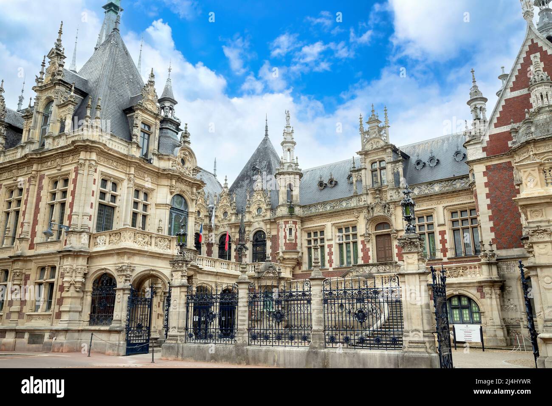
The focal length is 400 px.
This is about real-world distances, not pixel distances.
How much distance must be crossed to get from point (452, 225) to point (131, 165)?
21.0m

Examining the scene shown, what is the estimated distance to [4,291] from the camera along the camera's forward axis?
22.5 metres

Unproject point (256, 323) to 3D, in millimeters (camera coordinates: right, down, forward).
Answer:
(-738, 4498, 14984)

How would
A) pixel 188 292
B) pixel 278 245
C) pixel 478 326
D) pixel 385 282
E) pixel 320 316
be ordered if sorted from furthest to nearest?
pixel 278 245, pixel 385 282, pixel 478 326, pixel 188 292, pixel 320 316

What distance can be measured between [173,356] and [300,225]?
2082cm

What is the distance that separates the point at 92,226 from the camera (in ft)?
69.6

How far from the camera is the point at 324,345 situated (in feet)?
38.8

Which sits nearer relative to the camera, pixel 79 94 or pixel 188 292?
pixel 188 292

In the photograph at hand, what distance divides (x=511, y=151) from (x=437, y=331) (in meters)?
14.7

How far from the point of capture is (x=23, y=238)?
2225 cm

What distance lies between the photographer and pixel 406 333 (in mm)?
10680

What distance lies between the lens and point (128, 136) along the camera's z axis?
81.2 ft

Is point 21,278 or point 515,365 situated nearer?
point 515,365

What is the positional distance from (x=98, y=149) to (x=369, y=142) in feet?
65.0

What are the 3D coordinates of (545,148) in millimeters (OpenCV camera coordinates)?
(12230, -2496, 18203)

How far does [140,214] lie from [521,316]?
21.6 m

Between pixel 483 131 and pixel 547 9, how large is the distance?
489 inches

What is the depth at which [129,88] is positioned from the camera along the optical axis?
27.3m

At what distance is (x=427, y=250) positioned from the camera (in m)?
27.5

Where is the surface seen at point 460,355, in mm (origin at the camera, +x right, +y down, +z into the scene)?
(7832, 6447, 16984)

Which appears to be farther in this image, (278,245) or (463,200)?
(278,245)

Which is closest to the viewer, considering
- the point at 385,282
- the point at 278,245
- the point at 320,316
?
the point at 320,316

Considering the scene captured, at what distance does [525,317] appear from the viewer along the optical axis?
2006 cm
